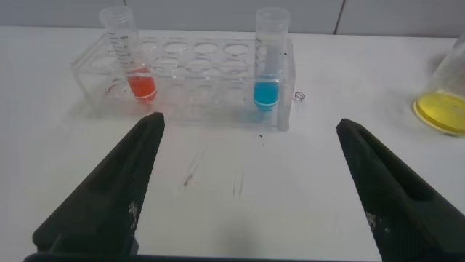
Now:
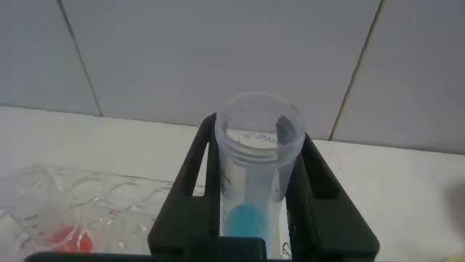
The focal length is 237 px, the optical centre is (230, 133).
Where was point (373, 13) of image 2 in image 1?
out of view
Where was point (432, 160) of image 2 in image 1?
[424, 42]
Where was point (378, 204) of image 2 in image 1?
[372, 70]
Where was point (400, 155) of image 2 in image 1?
[396, 40]
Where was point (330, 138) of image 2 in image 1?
[334, 33]
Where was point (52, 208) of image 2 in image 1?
[135, 35]
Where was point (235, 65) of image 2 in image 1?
out of view
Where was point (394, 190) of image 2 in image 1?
[388, 62]
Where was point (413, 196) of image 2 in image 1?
[403, 64]
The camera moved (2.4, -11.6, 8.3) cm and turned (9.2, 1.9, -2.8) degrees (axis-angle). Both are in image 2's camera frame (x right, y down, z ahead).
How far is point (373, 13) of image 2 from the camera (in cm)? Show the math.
In image 1: out of view, so can't triangulate
Depth ≈ 27.1 cm
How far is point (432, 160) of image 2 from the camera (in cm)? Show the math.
In image 1: (424, 42)
Lens distortion: small
Corrected for the turn = (424, 42) rotated by (-9.2, -1.9, 2.8) degrees = (406, 94)
Shift in y = 94 - 160 = -66 px
Pixels from centre = 94 - 133 = -39 px
Depth = (focal length * move down - pixels from centre * move ahead) / shift = (237 * (-11.6) - (-39) * 8.3) / (-66) = (-2749.2 - (-323.7)) / (-66) = -2425.5 / (-66) = 36.8 cm
